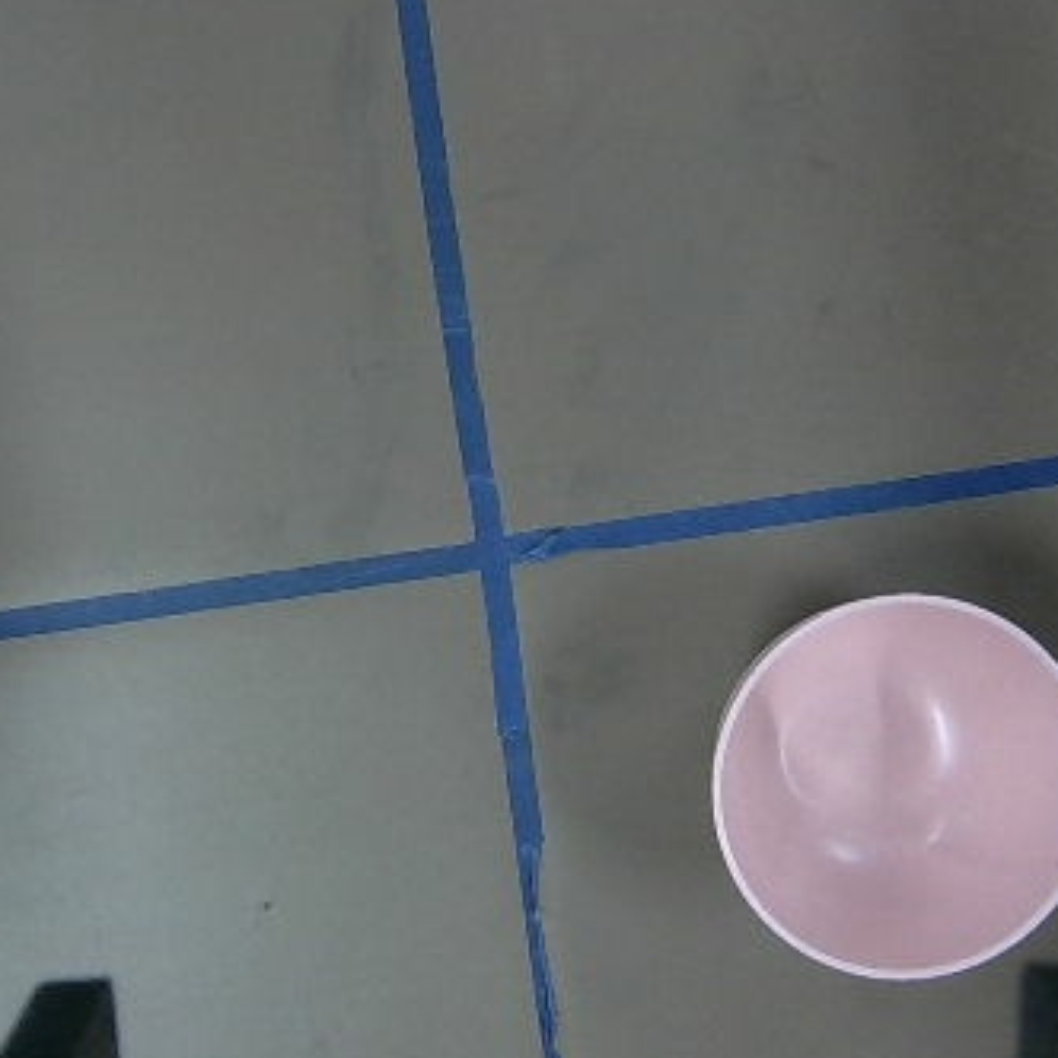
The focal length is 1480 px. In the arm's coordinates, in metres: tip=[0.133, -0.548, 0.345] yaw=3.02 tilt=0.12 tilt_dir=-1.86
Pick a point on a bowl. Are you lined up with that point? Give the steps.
Bowl: at (906, 772)
Where the gripper would land: (474, 659)
Gap right in the picture ~ 0.146 m
Gap up in the picture ~ -0.042 m
Picture right, in the arm's axes = (cos(yaw), sin(yaw)) = (cos(3.02), sin(3.02)) = (-0.993, 0.121)
Picture up, in the arm's axes = (-sin(yaw), cos(yaw)) = (-0.121, -0.993)
Move = gap right * picture right + gap up * picture up = 0.146 * (-0.993, 0.121) + (-0.042) * (-0.121, -0.993) = (-0.140, 0.059) m
Target = tip + move = (0.133, -0.548) + (-0.140, 0.059) = (-0.007, -0.489) m
Distance to move = sqrt((-0.140)**2 + 0.059**2) = 0.152 m
Lined up (within 0.02 m)? 0.152 >= 0.02, so no
